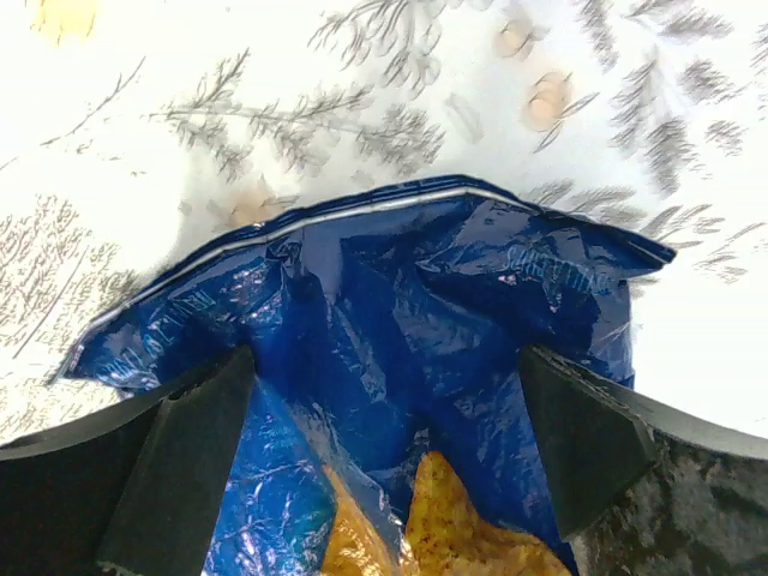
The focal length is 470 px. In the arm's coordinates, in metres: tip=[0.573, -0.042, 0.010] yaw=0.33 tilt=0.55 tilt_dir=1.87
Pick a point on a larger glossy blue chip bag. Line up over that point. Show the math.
Larger glossy blue chip bag: pixel (420, 312)
Spot straight below the gripper: (386, 352)
Offset right in the picture ≈ 0.009 m
Offset up in the picture ≈ 0.019 m
Picture right, in the arm's axes = (cos(yaw), sin(yaw)) = (cos(0.33), sin(0.33)) = (0.946, 0.324)
Picture up, in the arm's axes = (-sin(yaw), cos(yaw)) = (-0.324, 0.946)
Move = offset right × picture right + offset up × picture up = 0.009 × (0.946, 0.324) + 0.019 × (-0.324, 0.946) = (0.002, 0.021) m
Target = tip + move = (0.573, -0.042) + (0.002, 0.021) = (0.575, -0.021) m
Distance to move = √(0.002² + 0.021²) = 0.021 m
Lined up already (within 0.02 m)? 0.021 ≥ 0.02, so no
